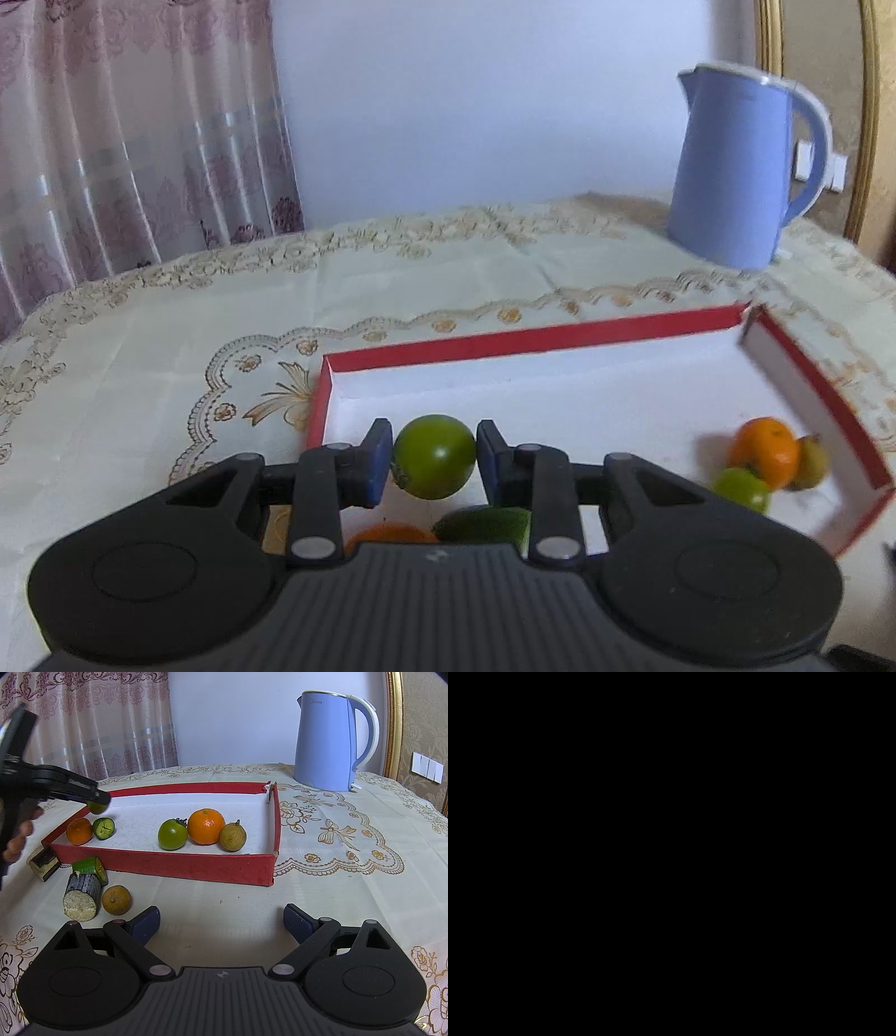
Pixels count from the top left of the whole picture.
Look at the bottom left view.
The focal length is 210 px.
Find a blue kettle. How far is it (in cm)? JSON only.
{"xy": [330, 742], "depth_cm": 33.9}
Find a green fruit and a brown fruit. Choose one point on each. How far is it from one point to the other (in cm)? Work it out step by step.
Green fruit: pixel (172, 834), depth ~ 21.2 cm
Brown fruit: pixel (233, 837), depth ~ 20.7 cm
Gap across the image ~ 6.2 cm
Depth gap = 21.2 - 20.7 = 0.5 cm
Straight-line distance = sqrt(gap across the image**2 + depth gap**2) = sqrt(6.2**2 + 0.5**2) = 6.2 cm
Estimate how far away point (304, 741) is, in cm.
37.8
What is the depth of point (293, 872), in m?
0.192
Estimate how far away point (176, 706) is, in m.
1.012
